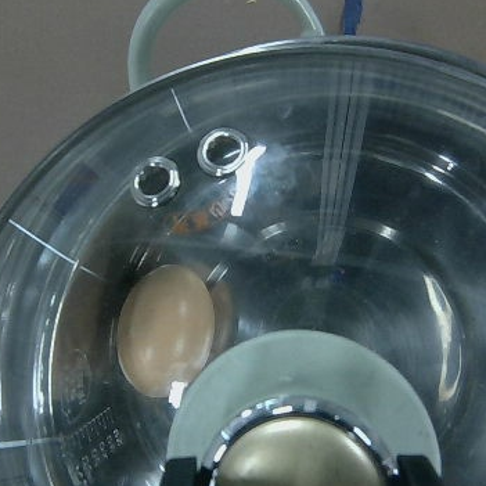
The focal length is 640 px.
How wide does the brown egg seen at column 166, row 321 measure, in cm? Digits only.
4.2
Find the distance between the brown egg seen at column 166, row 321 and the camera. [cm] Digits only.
26.5
